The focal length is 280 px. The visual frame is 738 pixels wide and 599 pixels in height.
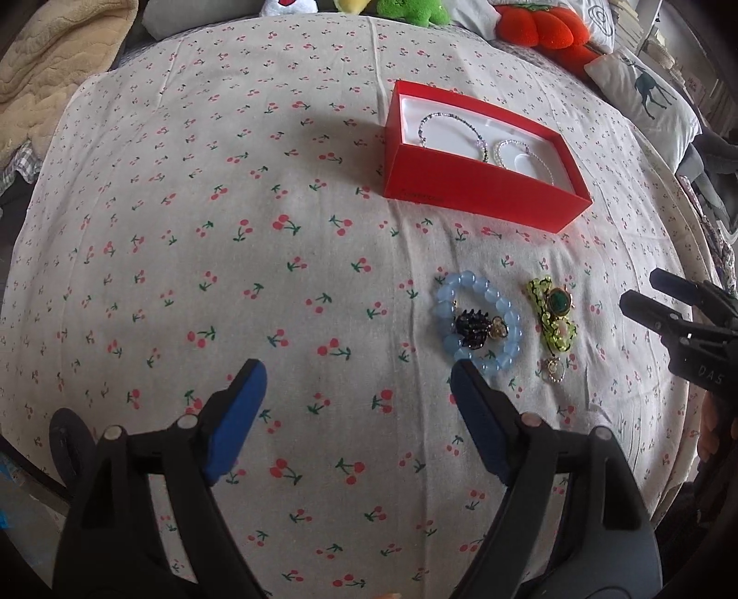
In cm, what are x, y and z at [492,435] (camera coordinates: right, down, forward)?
(4.0, 4.3, 6.9)

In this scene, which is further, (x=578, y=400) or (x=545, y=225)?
(x=545, y=225)

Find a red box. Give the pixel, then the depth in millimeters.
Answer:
[484, 194], 188 millimeters

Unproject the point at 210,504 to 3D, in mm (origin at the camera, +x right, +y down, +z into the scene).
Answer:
(-31, 46, 42)

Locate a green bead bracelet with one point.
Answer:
[554, 317]

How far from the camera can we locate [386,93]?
0.25 metres

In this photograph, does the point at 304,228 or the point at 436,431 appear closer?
the point at 436,431

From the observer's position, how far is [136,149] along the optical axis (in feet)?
0.68

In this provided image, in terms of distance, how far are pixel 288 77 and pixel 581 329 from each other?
398 mm

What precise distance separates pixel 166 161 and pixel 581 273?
393 millimetres

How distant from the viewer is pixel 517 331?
0.17 m

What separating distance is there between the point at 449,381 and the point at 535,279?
10.3 centimetres

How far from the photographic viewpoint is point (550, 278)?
7.23 inches

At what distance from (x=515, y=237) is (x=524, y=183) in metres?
0.05

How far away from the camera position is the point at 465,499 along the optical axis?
12.3 cm

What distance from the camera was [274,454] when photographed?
0.427ft

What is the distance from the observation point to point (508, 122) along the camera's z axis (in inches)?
8.11

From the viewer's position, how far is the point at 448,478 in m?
0.13

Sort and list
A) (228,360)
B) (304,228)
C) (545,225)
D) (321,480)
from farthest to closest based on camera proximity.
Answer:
(545,225) → (304,228) → (228,360) → (321,480)

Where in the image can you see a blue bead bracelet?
(480, 323)
